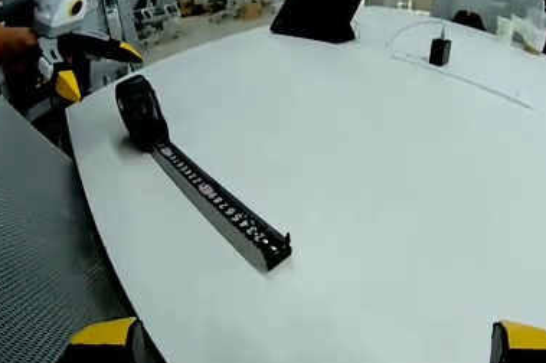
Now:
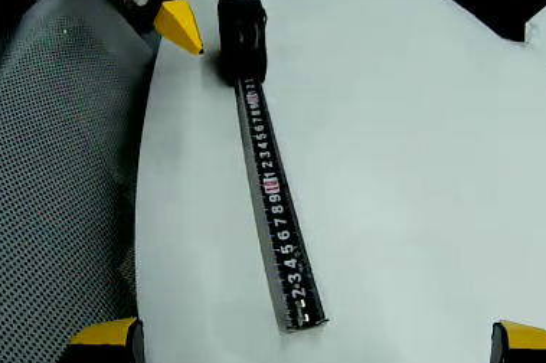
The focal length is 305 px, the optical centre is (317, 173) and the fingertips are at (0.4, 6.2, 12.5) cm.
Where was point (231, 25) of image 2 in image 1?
[131, 101]
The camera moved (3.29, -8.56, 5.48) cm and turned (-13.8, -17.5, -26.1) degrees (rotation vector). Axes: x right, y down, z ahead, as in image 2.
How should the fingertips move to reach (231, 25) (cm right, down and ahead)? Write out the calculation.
Same point in image 1: (131, 101)
Lens distortion: too large to triangulate
Depth ≈ 26.5 cm
Right of the camera ≈ -8.4 cm
Down from the camera ≈ -14.5 cm
Offset = (right, down, depth) - fingertips = (-8.4, -14.5, 26.5) - (0.4, 6.2, 12.5) = (-8.8, -20.7, 14.0) cm
If I closed now, would that point be between the fingertips? no
